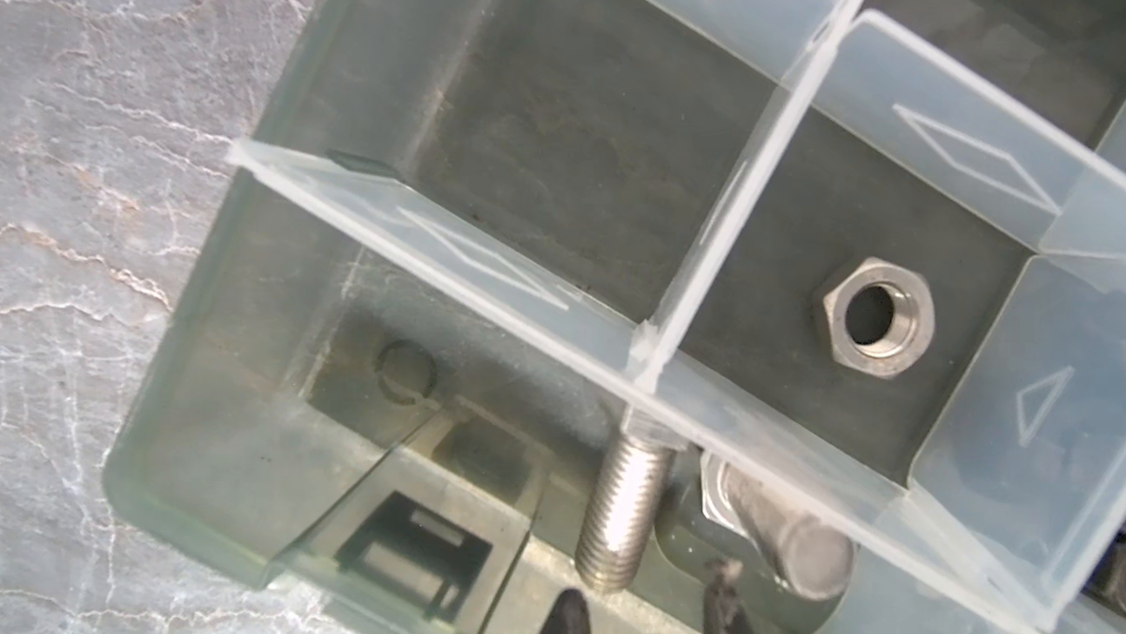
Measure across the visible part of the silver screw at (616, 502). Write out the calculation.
Real size ≈ 1.5 cm
Opposite edges: (592, 493), (655, 517)
Size in pixels = √((655 − 592)² + (517 − 493)²) = 67 px
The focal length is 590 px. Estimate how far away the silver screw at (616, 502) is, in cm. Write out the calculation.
Distance from the camera = focal length × real size / size in pixels = 590 × 1.5 / 67 = 13.2 cm
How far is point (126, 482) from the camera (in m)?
0.104
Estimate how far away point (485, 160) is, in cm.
14.3
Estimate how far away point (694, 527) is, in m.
0.152
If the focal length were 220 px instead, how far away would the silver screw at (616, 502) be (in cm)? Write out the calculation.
Distance from the camera = focal length × real size / size in pixels = 220 × 1.5 / 67 = 4.9 cm
